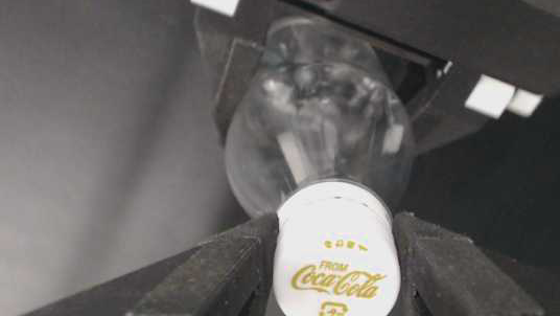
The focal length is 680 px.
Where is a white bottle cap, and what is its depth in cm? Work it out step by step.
Position in the image: (335, 258)
Opposite edges: (275, 259), (397, 259)
Apparent size = 397 - 275 = 122 px
True size ≈ 3.0 cm
Distance = focal length · true size / apparent size = 680 · 3.0 / 122 = 16.7 cm
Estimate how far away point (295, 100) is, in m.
0.20
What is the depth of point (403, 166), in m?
0.21
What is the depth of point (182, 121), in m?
0.33
